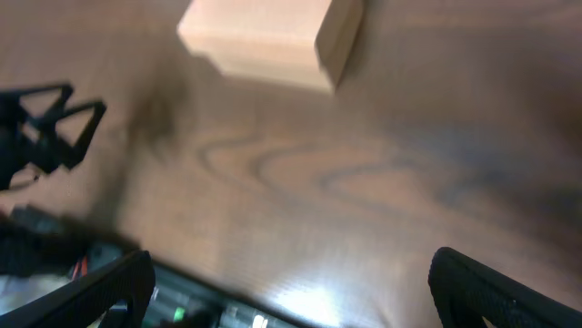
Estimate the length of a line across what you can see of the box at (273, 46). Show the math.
Physical size ≈ 22.3 cm
Edge pixels: (185, 46), (351, 46)
Size in the image = 351 - 185 = 166 px
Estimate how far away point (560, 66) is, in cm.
31.1
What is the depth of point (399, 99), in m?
0.363
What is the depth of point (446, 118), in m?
0.336
